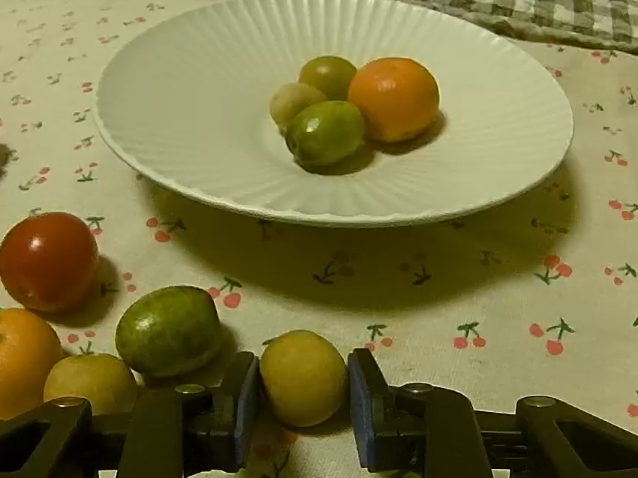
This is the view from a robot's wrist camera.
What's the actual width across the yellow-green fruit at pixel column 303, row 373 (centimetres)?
roughly 2.0cm
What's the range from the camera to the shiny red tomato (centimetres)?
roughly 17.1cm
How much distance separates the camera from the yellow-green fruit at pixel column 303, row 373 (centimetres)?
roughly 12.9cm
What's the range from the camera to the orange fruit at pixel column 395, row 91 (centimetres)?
roughly 24.0cm
